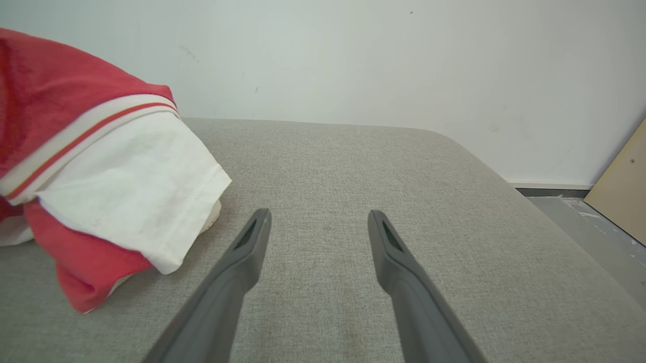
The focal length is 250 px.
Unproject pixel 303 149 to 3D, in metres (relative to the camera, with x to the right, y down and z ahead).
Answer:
(-0.023, -0.040, 0.325)

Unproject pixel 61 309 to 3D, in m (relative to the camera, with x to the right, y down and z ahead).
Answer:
(-0.160, 0.080, 0.143)

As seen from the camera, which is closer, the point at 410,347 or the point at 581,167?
the point at 410,347

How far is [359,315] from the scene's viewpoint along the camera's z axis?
0.161m

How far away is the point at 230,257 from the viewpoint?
0.251 feet

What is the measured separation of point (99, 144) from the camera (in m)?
0.158

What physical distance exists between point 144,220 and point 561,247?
361mm

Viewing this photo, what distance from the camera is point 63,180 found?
147 millimetres

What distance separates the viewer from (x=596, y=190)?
859 mm

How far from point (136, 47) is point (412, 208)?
2.308ft

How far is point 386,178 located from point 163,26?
0.613 meters

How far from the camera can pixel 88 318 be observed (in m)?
0.142

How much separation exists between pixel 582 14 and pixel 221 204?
937mm

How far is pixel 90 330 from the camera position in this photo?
13.8 cm

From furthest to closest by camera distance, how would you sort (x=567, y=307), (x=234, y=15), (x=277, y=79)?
(x=277, y=79) > (x=234, y=15) > (x=567, y=307)

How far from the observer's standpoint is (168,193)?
0.165 metres

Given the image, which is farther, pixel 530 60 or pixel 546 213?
pixel 546 213
